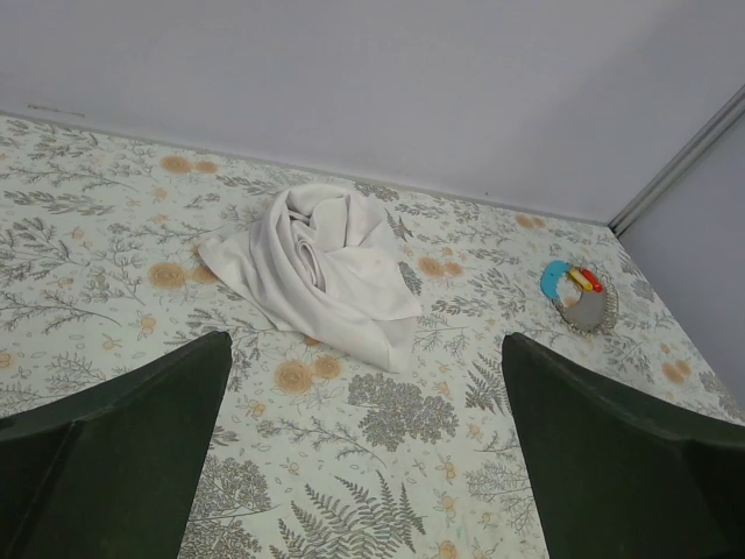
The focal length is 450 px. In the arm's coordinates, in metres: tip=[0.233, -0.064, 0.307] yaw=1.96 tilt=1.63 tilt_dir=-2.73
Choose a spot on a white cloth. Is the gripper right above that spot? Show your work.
White cloth: pixel (314, 264)
Spot straight below the gripper: (240, 555)
Error right in the image ≈ 0.018 m
Error up in the image ≈ 0.269 m
Image right, in the arm's axes = (cos(yaw), sin(yaw)) = (cos(1.96), sin(1.96)) = (-0.379, 0.925)
Image up, in the arm's axes = (-sin(yaw), cos(yaw)) = (-0.925, -0.379)
Move = error right × image right + error up × image up = 0.018 × (-0.379, 0.925) + 0.269 × (-0.925, -0.379) = (-0.256, -0.085) m
Goal = tip + move = (0.233, -0.064) + (-0.256, -0.085) = (-0.023, -0.149) m
Distance to move = √((-0.256)² + (-0.085)²) = 0.270 m
Lined up (within 0.02 m)? 0.270 ≥ 0.02, so no
